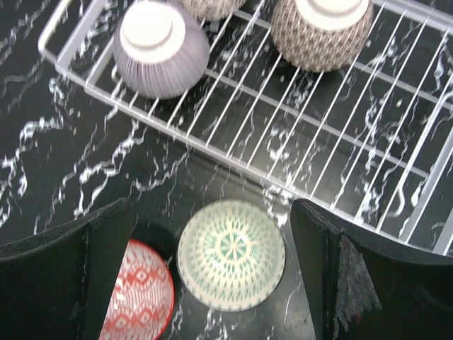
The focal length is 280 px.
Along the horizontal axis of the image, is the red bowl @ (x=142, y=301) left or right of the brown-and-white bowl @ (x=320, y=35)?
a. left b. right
a
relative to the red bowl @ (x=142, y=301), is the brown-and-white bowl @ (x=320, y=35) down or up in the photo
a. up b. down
a
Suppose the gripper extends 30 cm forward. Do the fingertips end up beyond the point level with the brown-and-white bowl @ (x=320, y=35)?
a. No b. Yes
b
